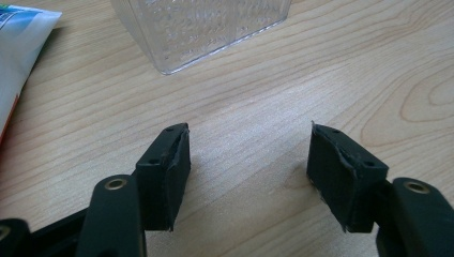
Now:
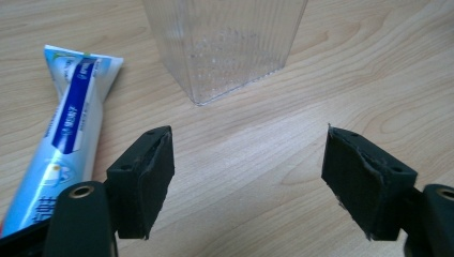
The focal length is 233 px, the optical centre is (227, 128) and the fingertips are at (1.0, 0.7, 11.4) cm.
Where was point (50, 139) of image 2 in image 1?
out of view
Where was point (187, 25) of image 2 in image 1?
out of view
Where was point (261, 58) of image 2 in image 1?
[253, 8]
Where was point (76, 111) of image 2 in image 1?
out of view
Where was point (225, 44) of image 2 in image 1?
out of view
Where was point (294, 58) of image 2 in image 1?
[300, 7]
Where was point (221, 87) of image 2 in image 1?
[196, 48]
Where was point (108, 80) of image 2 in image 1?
[31, 43]
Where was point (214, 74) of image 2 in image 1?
[186, 32]
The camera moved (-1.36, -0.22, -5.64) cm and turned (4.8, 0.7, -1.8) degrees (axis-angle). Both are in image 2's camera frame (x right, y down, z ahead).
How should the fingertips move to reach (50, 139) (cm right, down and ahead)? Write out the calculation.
Match in image 1: out of view, so can't triangulate
Estimated depth ≈ 12.8 cm
Right of the camera = (x - centre x) · depth / focal length = (50 - 227) · 12.8 / 233 = -9.7 cm
Down from the camera = (y - centre y) · depth / focal length = (139 - 128) · 12.8 / 233 = 0.6 cm
Offset = (right, down, depth) - fingertips = (-9.7, 0.6, 12.8) - (1.0, 0.7, 11.4) = (-10.7, -0.1, 1.4) cm
Would closing now pinch that exact spot? no
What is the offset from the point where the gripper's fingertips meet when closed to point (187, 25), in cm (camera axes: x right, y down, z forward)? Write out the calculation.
Match in image 1: out of view, so can't triangulate
Estimated depth ≈ 13.1 cm
Right of the camera = (x - centre x) · depth / focal length = (187 - 227) · 13.1 / 233 = -2.2 cm
Down from the camera = (y - centre y) · depth / focal length = (25 - 128) · 13.1 / 233 = -5.8 cm
Offset = (right, down, depth) - fingertips = (-2.2, -5.8, 13.1) - (1.0, 0.7, 11.4) = (-3.2, -6.5, 1.7) cm
Would closing now pinch that exact spot? no
